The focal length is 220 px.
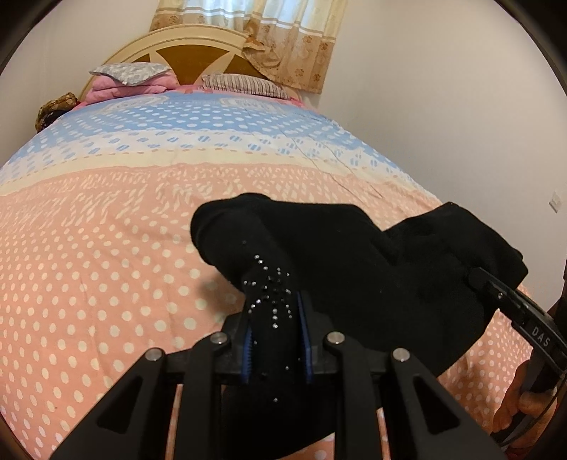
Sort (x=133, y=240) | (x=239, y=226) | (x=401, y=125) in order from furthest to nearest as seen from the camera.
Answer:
(x=401, y=125) → (x=133, y=240) → (x=239, y=226)

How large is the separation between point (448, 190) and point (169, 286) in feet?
5.264

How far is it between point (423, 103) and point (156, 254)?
180.6 cm

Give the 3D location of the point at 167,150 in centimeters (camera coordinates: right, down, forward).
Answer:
(-22.0, -18.3, 36.3)

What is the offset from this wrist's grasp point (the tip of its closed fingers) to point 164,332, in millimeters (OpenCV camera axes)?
(-91, 38, 15)

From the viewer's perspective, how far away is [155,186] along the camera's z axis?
0.272 m

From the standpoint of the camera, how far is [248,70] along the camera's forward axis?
1.287 metres

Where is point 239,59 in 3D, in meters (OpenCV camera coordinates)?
(-0.292, -1.401, 1.201)

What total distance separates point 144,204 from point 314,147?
0.467m

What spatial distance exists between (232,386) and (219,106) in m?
0.920

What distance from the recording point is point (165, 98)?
76.7 cm

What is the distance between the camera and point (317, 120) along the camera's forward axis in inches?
36.22

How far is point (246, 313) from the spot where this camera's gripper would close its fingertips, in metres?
0.038

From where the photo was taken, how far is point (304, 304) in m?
0.096

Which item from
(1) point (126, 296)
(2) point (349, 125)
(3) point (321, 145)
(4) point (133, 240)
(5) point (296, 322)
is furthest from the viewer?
(2) point (349, 125)

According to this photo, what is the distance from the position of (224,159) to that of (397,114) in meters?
1.674

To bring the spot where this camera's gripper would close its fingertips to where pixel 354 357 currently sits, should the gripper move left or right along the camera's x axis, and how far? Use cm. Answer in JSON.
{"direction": "right", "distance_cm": 2.7}

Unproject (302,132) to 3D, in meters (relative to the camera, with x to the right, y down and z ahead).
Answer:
(0.083, -0.367, 0.656)

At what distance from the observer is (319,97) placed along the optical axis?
1.678 metres

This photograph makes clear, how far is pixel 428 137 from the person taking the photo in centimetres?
113.9

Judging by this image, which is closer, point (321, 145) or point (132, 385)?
point (132, 385)

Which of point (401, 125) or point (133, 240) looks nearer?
point (133, 240)

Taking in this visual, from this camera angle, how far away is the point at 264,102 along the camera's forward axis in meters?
1.006

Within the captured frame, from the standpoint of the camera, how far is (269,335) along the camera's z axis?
0.086 metres

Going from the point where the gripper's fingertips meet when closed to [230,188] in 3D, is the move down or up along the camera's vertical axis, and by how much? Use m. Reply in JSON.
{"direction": "up", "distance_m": 0.111}

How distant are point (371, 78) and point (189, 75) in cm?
155.3

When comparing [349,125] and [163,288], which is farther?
[349,125]
